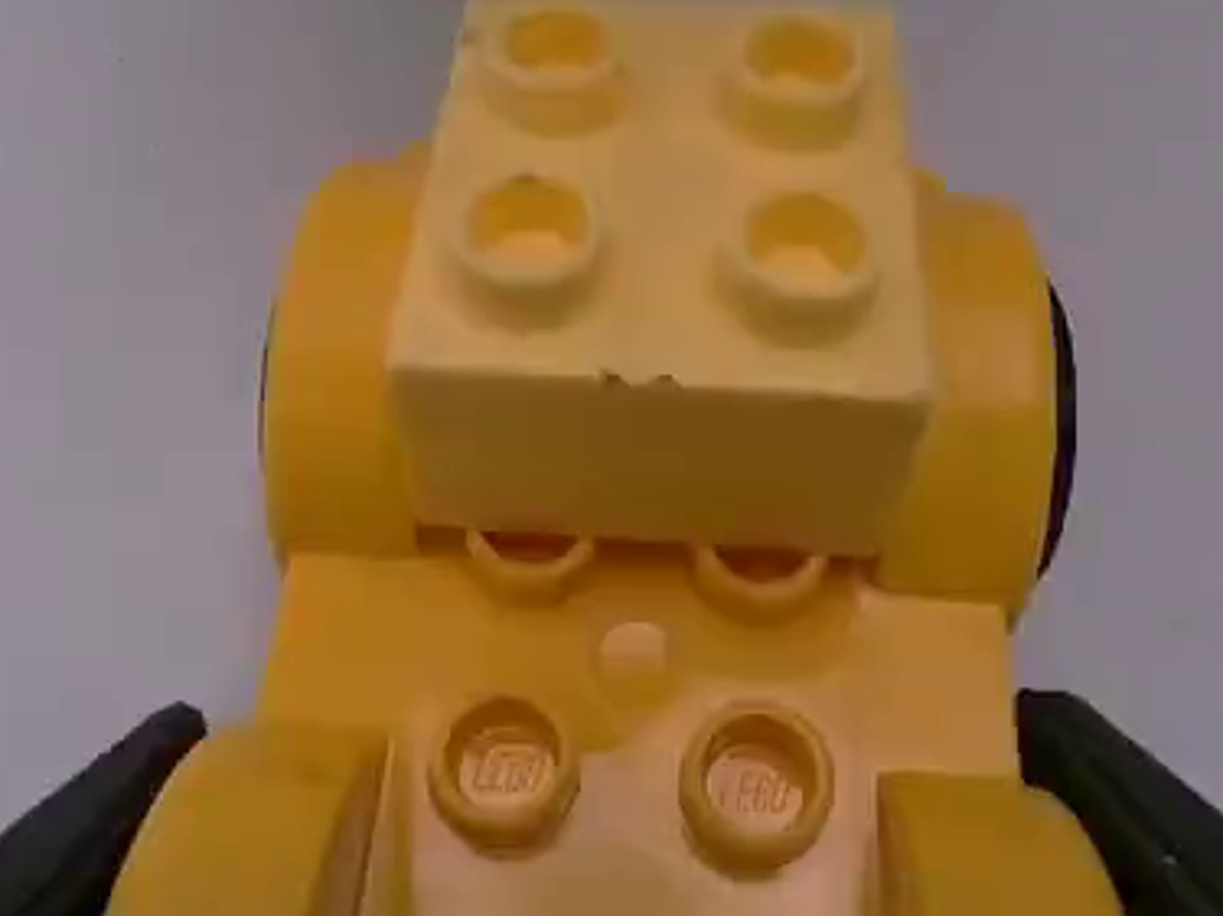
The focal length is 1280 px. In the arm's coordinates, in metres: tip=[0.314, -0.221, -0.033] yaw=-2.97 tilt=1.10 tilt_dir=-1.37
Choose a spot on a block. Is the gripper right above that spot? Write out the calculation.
Block: pixel (660, 458)
Where the gripper would land: (615, 770)
Error right in the image ≈ 0.005 m
Error up in the image ≈ 0.010 m
Image right, in the arm's axes = (cos(yaw), sin(yaw)) = (cos(-2.97), sin(-2.97)) = (-0.985, -0.171)
Image up, in the arm's axes = (-sin(yaw), cos(yaw)) = (0.171, -0.985)
Move = error right · image right + error up · image up = 0.005 · (-0.985, -0.171) + 0.010 · (0.171, -0.985) = (-0.003, -0.011) m
New position = tip + move = (0.314, -0.221) + (-0.003, -0.011) = (0.311, -0.232) m
Distance to move = √((-0.003)² + (-0.011)²) = 0.011 m
Lined up (within 0.02 m)? 0.011 < 0.02, so yes
